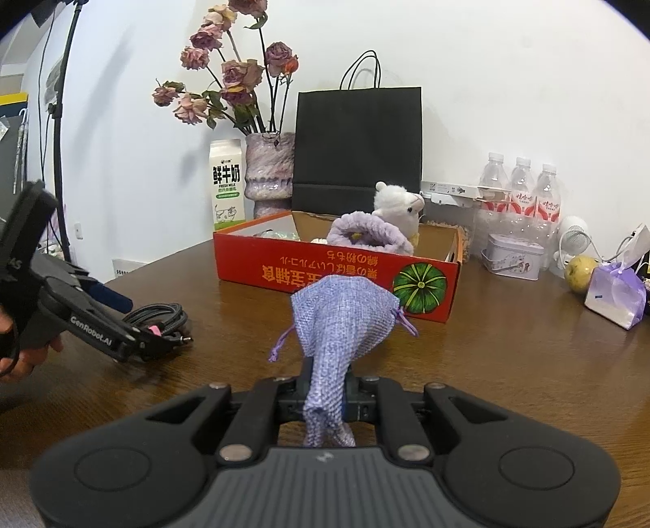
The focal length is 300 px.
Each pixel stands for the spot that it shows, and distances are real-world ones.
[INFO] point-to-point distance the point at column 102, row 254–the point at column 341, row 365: 150.9 centimeters
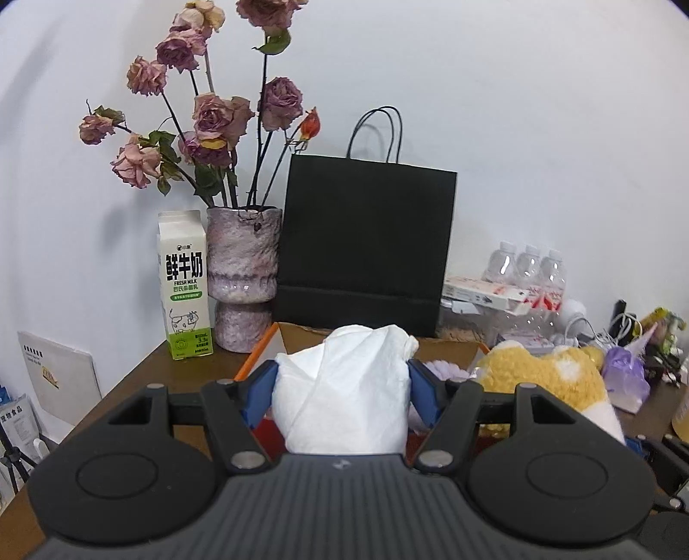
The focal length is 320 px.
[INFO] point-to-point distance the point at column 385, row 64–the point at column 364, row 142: 16.9 centimeters
